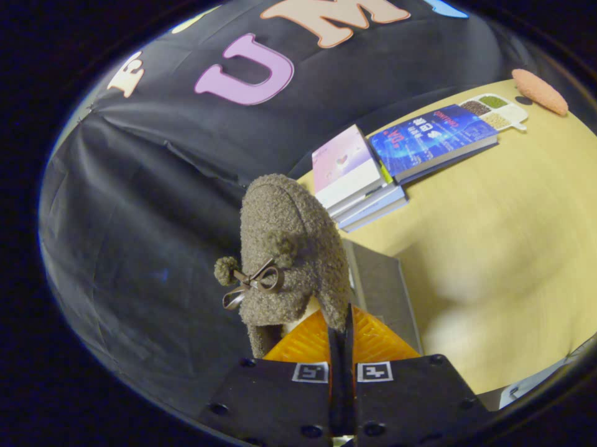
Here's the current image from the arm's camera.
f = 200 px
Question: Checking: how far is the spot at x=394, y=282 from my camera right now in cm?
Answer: 28 cm

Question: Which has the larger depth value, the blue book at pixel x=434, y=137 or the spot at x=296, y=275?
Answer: the blue book at pixel x=434, y=137

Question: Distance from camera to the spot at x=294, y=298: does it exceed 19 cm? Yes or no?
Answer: no

